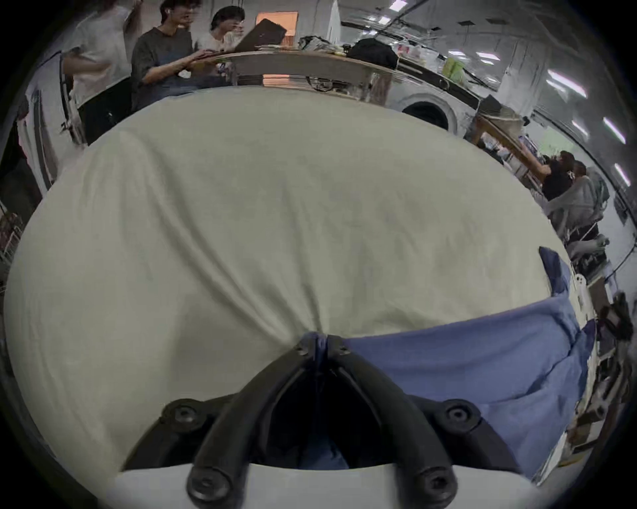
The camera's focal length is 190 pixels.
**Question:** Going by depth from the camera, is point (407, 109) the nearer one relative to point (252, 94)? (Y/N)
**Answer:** N.

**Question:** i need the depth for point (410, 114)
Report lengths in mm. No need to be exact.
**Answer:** 837

